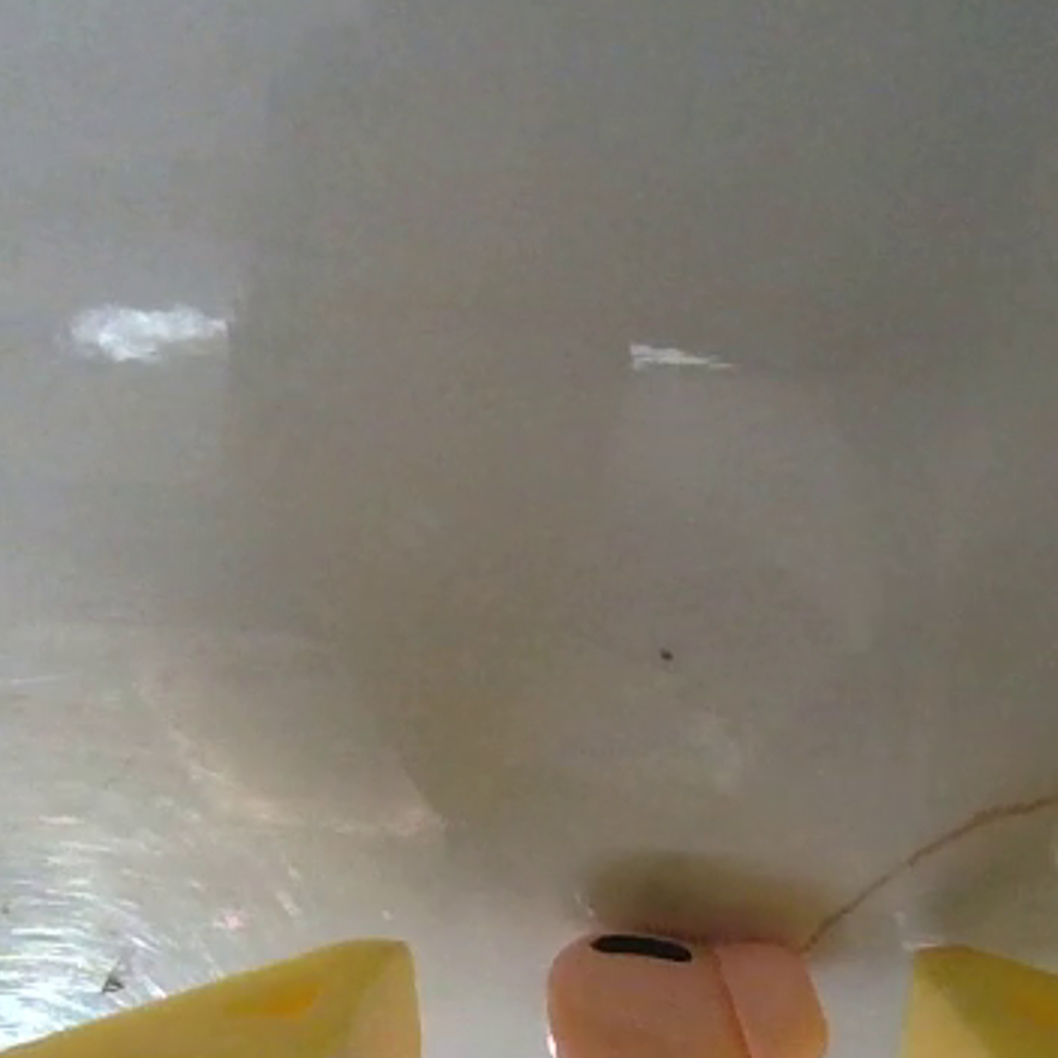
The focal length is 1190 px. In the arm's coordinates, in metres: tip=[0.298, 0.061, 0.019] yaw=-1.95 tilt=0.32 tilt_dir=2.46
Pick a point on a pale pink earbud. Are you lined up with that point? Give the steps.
Pale pink earbud: at (665, 1026)
Going straight down, the gripper lands at: (660, 996)
Error right in the picture: about 0.001 m
Error up in the picture: about 0.004 m
Picture right, in the arm's axes = (cos(yaw), sin(yaw)) = (cos(-1.95), sin(-1.95)) = (-0.370, -0.929)
Picture up, in the arm's axes = (-sin(yaw), cos(yaw)) = (0.929, -0.370)
Move = error right * picture right + error up * picture up = 0.001 * (-0.370, -0.929) + 0.004 * (0.929, -0.370) = (0.003, -0.002) m
Target = tip + move = (0.298, 0.061) + (0.003, -0.002) = (0.301, 0.059) m
Length of the move = sqrt(0.003^2 + (-0.002)^2) = 0.004 m
Lined up (within 0.02 m)? 0.004 < 0.02, so yes
